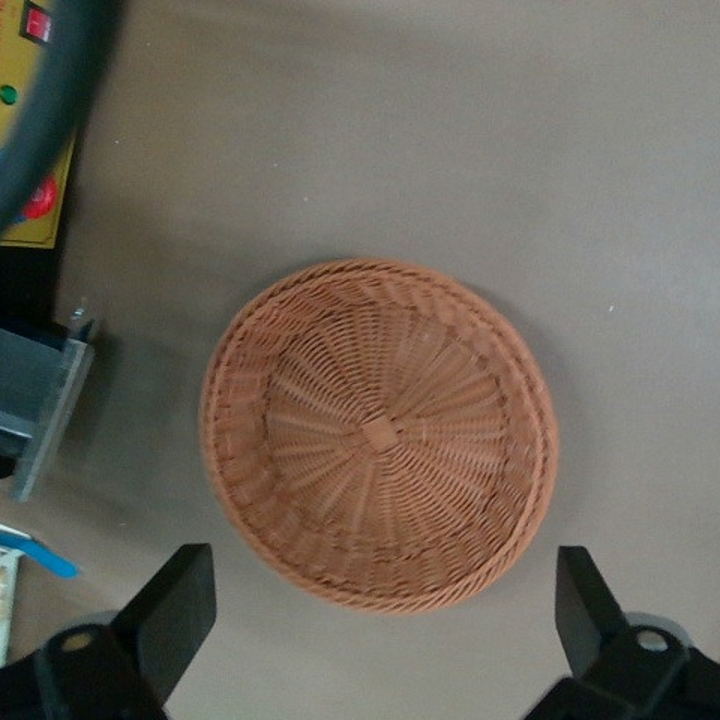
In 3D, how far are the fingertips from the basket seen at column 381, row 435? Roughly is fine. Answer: 336 millimeters.
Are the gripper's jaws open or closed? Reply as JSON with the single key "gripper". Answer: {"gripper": "open"}
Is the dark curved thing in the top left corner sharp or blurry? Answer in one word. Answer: Blurry
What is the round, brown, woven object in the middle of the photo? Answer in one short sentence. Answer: It is a wicker basket.
